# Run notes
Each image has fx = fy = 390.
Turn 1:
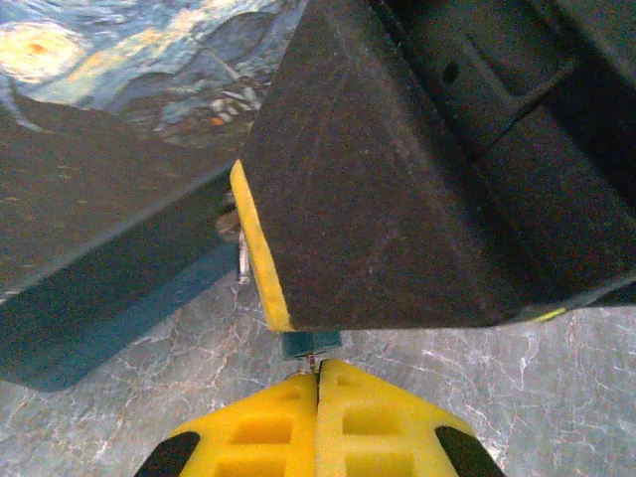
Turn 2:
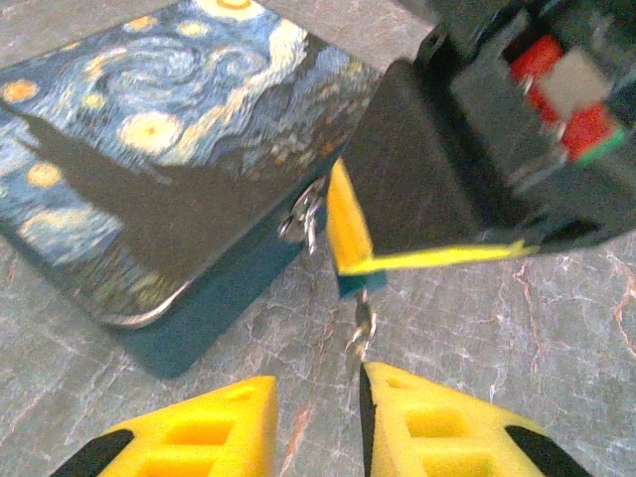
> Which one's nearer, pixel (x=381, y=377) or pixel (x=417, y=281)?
pixel (x=381, y=377)
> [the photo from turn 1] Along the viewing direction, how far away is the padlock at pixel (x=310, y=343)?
89 mm
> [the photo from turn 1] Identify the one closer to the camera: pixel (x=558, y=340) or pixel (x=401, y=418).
pixel (x=401, y=418)
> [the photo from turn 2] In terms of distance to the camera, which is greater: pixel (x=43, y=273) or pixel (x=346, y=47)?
pixel (x=346, y=47)
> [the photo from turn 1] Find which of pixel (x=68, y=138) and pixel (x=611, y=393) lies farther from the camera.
pixel (x=611, y=393)
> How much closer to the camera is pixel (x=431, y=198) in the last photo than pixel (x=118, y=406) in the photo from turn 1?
36 mm
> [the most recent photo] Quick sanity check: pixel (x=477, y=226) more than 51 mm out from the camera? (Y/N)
Y
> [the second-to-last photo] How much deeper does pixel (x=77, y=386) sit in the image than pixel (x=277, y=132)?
67 mm
